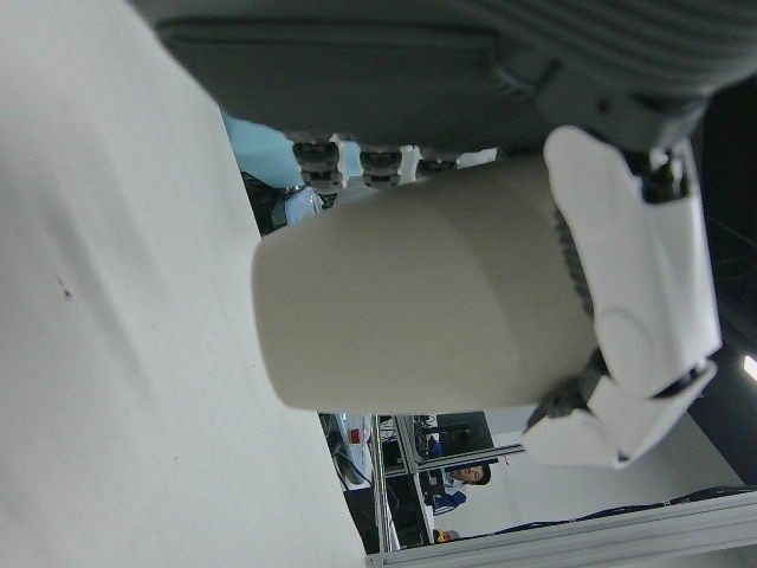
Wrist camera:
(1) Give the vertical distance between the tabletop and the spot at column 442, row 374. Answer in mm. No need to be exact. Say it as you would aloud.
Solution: One hundred fifty-eight millimetres.
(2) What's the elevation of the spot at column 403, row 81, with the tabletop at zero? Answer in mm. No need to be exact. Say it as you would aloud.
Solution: One hundred sixty-one millimetres.
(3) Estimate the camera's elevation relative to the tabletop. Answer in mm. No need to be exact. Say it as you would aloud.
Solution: One hundred fifty-nine millimetres.
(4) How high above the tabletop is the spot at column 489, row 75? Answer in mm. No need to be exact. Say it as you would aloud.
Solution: One hundred seventy-three millimetres.
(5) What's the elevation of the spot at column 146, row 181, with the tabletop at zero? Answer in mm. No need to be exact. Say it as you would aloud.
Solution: Zero millimetres.
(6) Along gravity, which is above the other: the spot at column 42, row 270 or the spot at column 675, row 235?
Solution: The spot at column 675, row 235.
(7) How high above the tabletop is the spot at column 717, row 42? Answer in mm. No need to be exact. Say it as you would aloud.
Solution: One hundred ninety-four millimetres.
